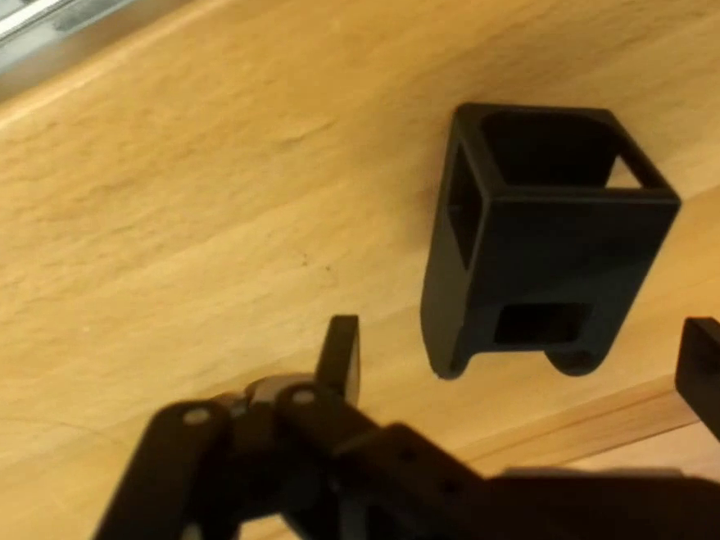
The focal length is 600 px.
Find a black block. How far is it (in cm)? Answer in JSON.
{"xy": [549, 254], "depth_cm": 13.9}
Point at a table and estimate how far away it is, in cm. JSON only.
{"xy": [233, 233], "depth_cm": 17.9}
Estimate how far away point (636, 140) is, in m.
0.176
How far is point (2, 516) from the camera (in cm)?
26.5
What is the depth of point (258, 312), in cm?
20.2
